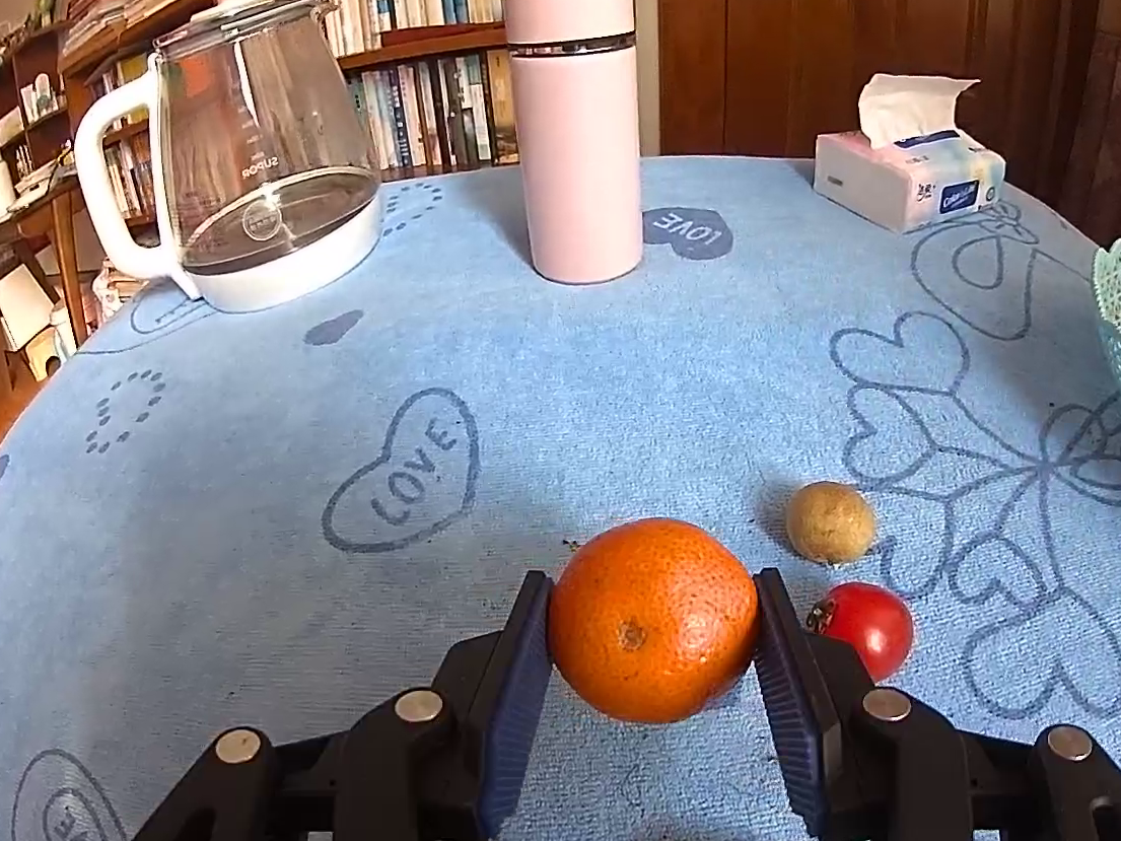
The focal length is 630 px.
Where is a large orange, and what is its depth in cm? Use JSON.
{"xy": [655, 607], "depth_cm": 10.0}
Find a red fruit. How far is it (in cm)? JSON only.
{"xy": [863, 616], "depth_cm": 15.2}
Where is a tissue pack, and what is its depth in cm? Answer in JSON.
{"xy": [909, 171], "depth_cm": 35.6}
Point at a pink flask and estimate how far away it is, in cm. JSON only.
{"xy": [570, 29], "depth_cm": 24.1}
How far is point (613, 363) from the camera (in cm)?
26.9
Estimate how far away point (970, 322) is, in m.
0.295
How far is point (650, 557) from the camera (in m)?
0.105
